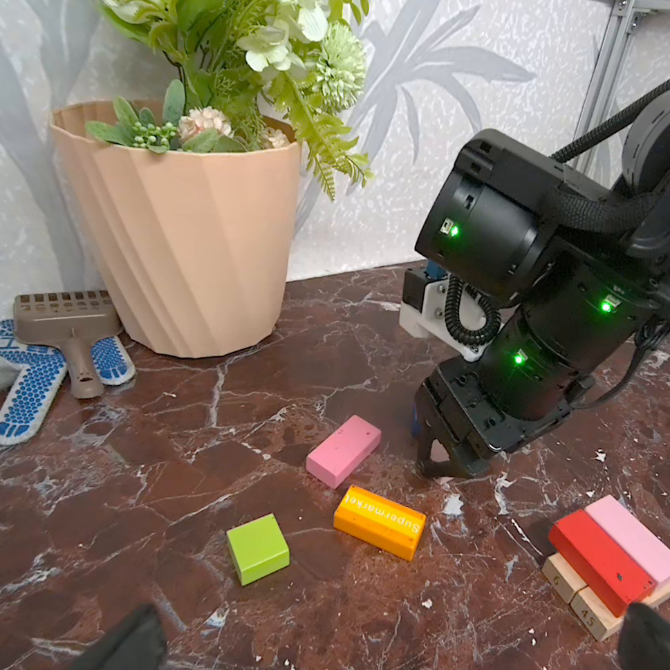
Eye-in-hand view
Query: If I drag the orange block near (373, 518) straight toward the pale pink block near (640, 544), which way does it move in the image, right or left?
Result: right
Query: Of the orange block near (373, 518) and the pale pink block near (640, 544), how many sit further left in the photo than the pale pink block near (640, 544): one or none?
Result: one
